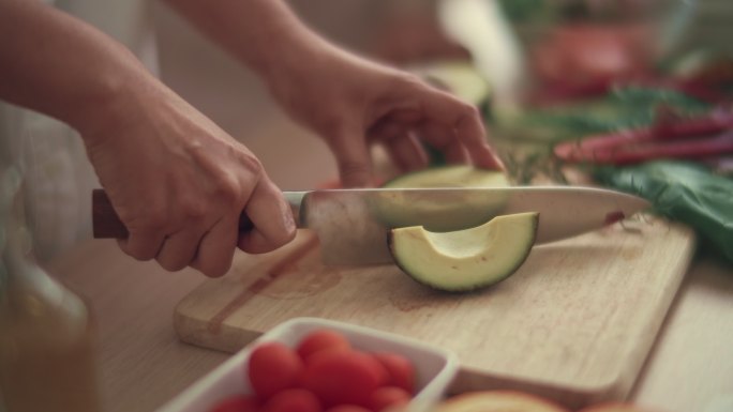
Q: Checking: how far is the red tomato at (343, 377) from my camera right now?
A: 0.67 m
Q: Please tell me the depth of the chef's knife at (427, 208) as seen from the camera.
A: 0.87 m
Q: What's the 3D distance the wooden knife handle at (118, 227) to the spot at (160, 119)?
A: 0.07 m
Q: What's the length of the vector from the wooden cutting board at (492, 327) to the red tomato at (343, 377)?
A: 0.15 m
Q: From this vantage point, how far off is the wooden knife handle at (118, 227)?
A: 0.80 m
